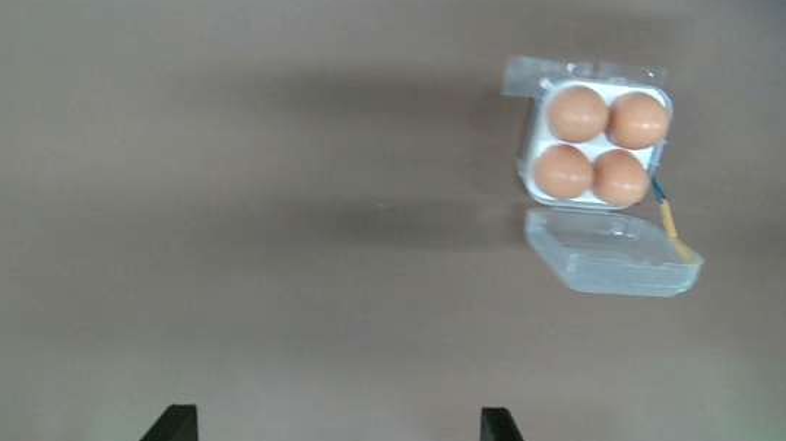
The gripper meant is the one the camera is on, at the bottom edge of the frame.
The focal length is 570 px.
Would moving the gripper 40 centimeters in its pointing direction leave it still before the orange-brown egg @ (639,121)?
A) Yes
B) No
B
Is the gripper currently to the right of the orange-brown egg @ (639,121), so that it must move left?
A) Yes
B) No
B
